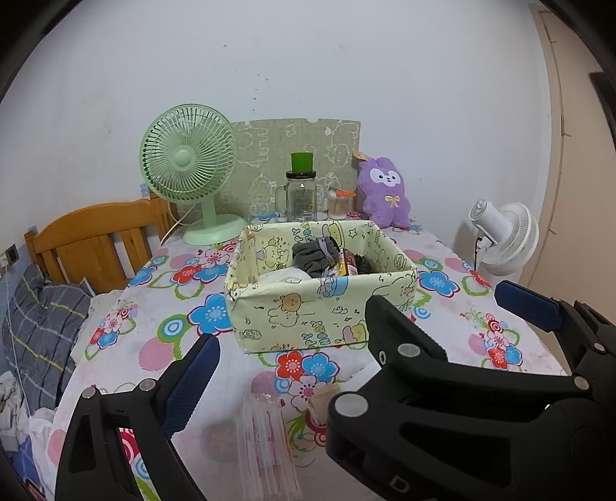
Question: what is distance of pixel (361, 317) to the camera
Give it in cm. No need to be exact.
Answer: 24 cm.

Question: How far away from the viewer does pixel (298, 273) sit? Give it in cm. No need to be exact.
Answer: 29 cm.

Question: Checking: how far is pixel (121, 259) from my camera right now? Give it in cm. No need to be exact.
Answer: 67 cm.

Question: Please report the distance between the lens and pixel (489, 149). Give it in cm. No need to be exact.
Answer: 65 cm.

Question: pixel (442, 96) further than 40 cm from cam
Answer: Yep.

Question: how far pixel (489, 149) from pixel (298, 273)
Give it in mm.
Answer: 935 mm.

